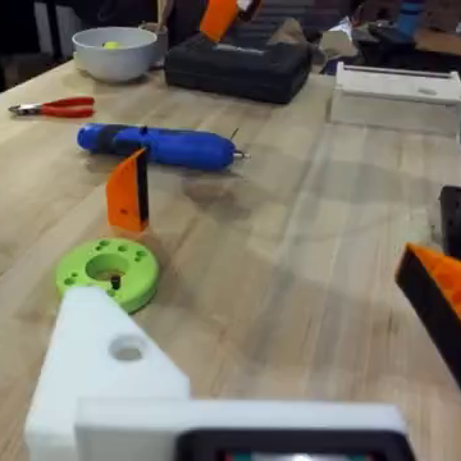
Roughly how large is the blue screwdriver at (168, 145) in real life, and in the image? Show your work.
True span ≈ 21.0 cm
Opposite edges: (79, 133), (238, 156)
Apparent span = √((238 - 79)² + (156 - 133)²) = 161 px
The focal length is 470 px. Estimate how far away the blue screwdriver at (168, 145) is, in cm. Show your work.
Distance from the camera = focal length · true span / apparent span = 470 · 21.0 / 161 = 61.3 cm
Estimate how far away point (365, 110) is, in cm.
70.8
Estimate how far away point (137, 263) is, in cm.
41.2
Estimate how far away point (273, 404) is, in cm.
10.3
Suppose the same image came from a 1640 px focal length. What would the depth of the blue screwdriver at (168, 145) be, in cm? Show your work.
Distance from the camera = focal length · true span / apparent span = 1640 · 21.0 / 161 = 213.9 cm
